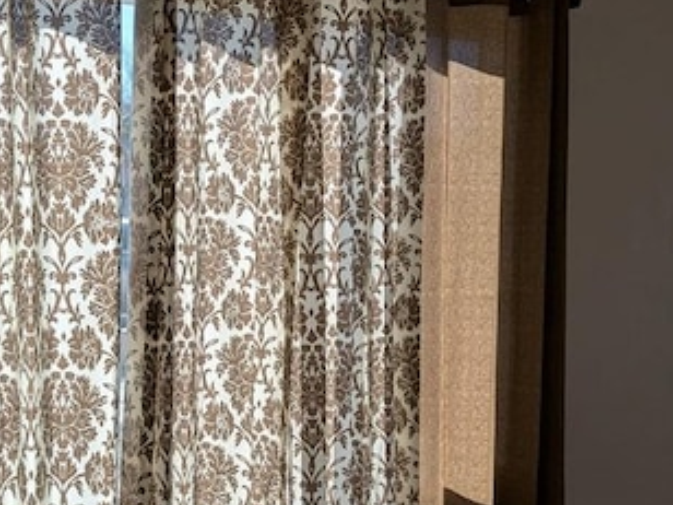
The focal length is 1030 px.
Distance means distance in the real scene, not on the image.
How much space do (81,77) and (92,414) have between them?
0.83m

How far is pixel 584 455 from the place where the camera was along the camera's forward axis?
3642 millimetres

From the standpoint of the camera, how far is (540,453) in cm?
325

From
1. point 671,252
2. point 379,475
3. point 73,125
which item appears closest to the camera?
point 73,125

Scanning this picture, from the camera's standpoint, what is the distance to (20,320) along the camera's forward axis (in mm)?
2439

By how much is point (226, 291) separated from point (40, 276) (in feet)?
1.69

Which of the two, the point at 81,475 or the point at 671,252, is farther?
the point at 671,252

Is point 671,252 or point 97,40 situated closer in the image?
point 97,40

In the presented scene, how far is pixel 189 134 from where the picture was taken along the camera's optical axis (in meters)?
2.67

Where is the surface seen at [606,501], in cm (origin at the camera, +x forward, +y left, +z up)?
(372, -97, -90)

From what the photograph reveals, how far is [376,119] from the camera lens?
2955mm

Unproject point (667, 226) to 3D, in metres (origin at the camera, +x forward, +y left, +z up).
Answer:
(3.84, -1.20, 0.09)

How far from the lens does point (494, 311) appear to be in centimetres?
318

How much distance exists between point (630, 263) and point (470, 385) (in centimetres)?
92

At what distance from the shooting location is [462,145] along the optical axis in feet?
10.4

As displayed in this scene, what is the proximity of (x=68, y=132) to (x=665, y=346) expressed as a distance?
2.38 metres

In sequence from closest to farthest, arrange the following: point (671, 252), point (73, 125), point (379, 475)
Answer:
point (73, 125), point (379, 475), point (671, 252)

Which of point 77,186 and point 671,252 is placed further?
point 671,252

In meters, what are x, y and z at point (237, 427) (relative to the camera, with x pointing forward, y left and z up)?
(2.79, 0.27, -0.48)

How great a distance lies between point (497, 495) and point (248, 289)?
1.12m

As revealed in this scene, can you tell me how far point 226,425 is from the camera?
2.78 metres

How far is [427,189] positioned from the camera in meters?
3.10

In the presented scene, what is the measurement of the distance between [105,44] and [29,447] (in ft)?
3.28
